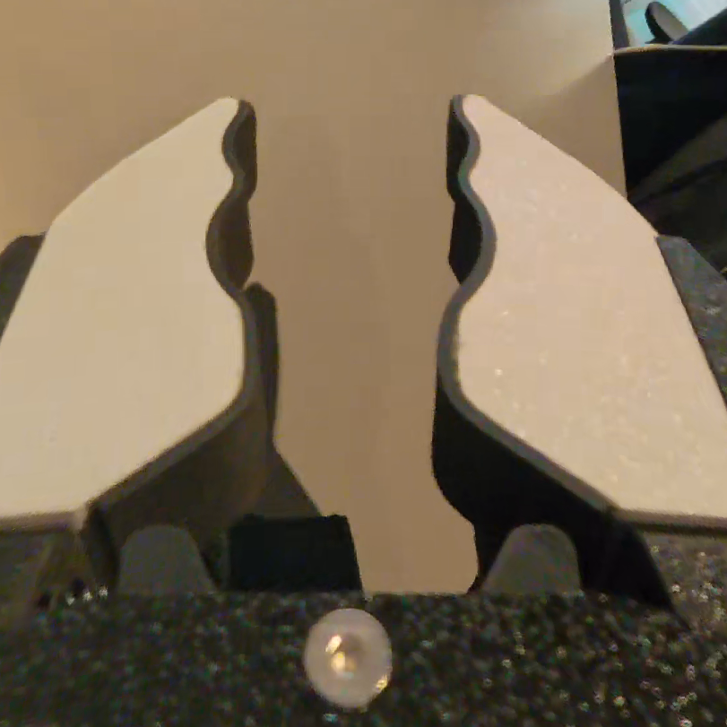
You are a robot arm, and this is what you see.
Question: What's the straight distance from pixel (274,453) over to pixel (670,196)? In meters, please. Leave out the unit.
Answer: 0.309

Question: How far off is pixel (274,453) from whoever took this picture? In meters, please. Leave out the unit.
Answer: 0.169

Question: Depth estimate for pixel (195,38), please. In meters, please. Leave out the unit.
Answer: 0.177

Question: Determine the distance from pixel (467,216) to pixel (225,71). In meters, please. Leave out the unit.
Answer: 0.116

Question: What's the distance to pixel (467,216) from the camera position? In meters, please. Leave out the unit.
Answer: 0.097

